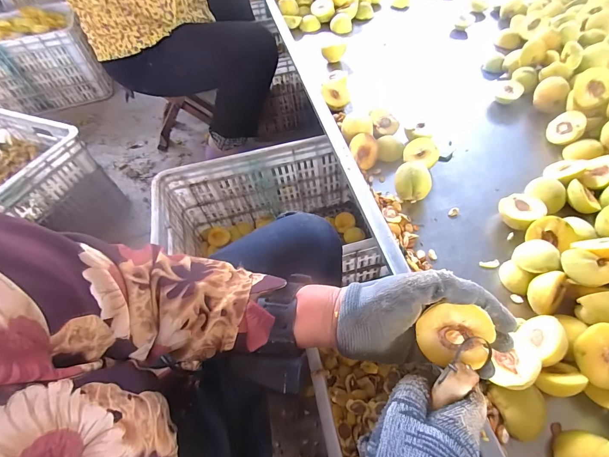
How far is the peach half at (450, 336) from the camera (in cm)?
27.9
